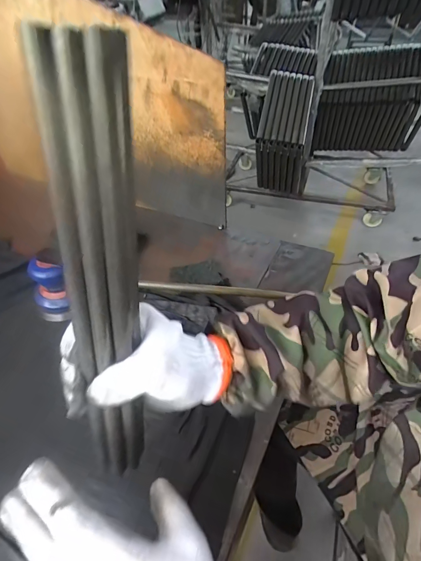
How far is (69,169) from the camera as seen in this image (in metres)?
0.184

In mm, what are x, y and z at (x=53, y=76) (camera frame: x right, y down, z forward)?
(-78, -102, 163)

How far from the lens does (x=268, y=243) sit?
2.152 ft

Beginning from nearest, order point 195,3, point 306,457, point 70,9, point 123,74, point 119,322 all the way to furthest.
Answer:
point 123,74 → point 119,322 → point 306,457 → point 70,9 → point 195,3

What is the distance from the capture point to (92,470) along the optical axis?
1.246 feet

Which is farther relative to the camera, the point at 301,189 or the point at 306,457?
the point at 301,189

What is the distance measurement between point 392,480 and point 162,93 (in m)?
0.630

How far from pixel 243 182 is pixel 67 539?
1.812 meters

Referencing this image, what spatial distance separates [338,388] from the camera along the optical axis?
33.1 cm

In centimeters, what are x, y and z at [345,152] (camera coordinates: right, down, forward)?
(79.4, -75.0, 191.8)

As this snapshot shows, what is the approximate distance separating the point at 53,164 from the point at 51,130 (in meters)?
0.017

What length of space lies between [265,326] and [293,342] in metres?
0.031

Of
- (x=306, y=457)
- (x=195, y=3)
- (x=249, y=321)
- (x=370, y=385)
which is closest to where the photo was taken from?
(x=249, y=321)

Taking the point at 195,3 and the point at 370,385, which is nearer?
the point at 370,385

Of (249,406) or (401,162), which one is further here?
(401,162)

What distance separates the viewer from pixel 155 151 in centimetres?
65.0

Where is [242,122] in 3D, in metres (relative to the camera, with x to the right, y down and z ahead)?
(0.224, -1.108, 2.296)

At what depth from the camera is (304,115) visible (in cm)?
167.7

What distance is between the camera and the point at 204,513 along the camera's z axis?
1.146ft

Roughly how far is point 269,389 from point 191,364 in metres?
0.086

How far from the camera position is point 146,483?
0.374 metres

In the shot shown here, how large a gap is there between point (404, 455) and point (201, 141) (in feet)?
1.784

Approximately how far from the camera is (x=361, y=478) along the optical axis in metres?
0.425
